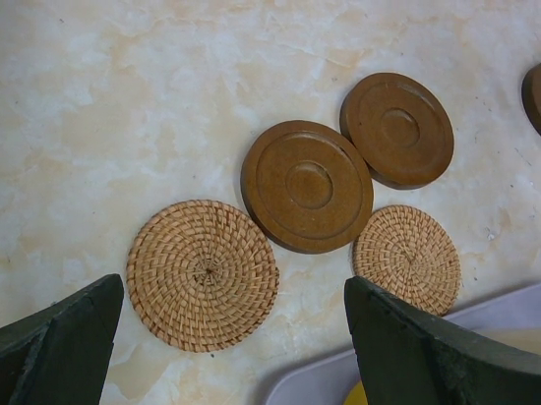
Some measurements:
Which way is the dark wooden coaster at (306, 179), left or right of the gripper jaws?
right
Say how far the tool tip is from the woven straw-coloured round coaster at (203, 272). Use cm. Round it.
12 centimetres
